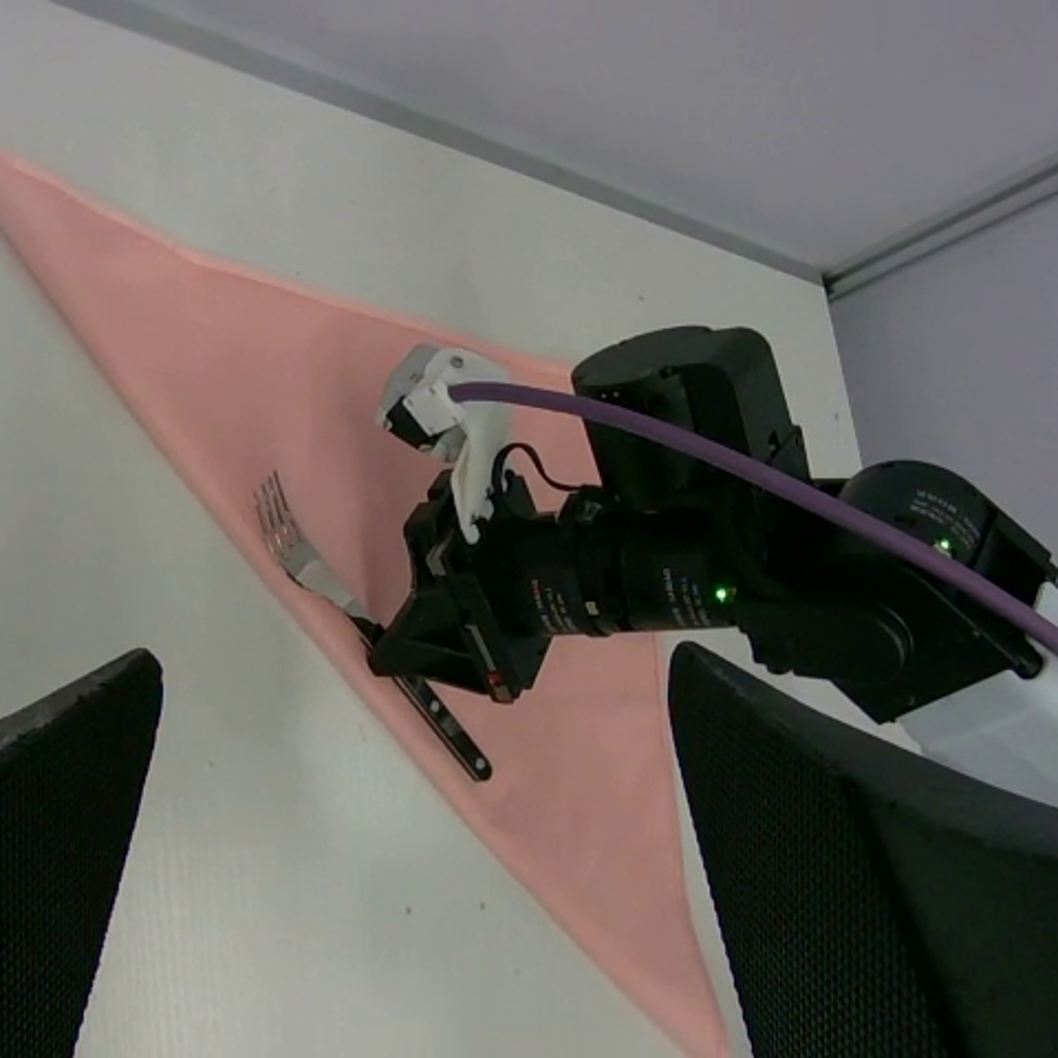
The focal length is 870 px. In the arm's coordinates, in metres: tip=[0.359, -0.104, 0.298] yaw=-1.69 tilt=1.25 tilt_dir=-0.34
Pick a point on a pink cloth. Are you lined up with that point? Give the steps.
Pink cloth: at (252, 373)
Going straight down, the gripper lands at: (53, 741)
Offset right in the image ≈ 0.081 m
Offset up in the image ≈ 0.200 m
Image right, in the arm's axes = (cos(yaw), sin(yaw)) = (cos(-1.69), sin(-1.69)) = (-0.119, -0.993)
Image up, in the arm's axes = (-sin(yaw), cos(yaw)) = (0.993, -0.119)
Move = offset right × image right + offset up × image up = 0.081 × (-0.119, -0.993) + 0.200 × (0.993, -0.119) = (0.189, -0.104) m
New position = tip + move = (0.359, -0.104) + (0.189, -0.104) = (0.548, -0.208) m
Length of the move = √(0.189² + (-0.104)²) = 0.216 m
Lined up (within 0.02 m)? 0.216 ≥ 0.02, so no
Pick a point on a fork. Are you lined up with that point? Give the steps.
Fork: at (285, 541)
Going straight down, the gripper lands at: (53, 741)
Offset right in the image ≈ 0.105 m
Offset up in the image ≈ 0.107 m
Image right, in the arm's axes = (cos(yaw), sin(yaw)) = (cos(-1.69), sin(-1.69)) = (-0.119, -0.993)
Image up, in the arm's axes = (-sin(yaw), cos(yaw)) = (0.993, -0.119)
Move = offset right × image right + offset up × image up = 0.105 × (-0.119, -0.993) + 0.107 × (0.993, -0.119) = (0.094, -0.117) m
New position = tip + move = (0.359, -0.104) + (0.094, -0.117) = (0.453, -0.221) m
Length of the move = √(0.094² + (-0.117)²) = 0.150 m
Lined up (within 0.02 m)? 0.150 ≥ 0.02, so no
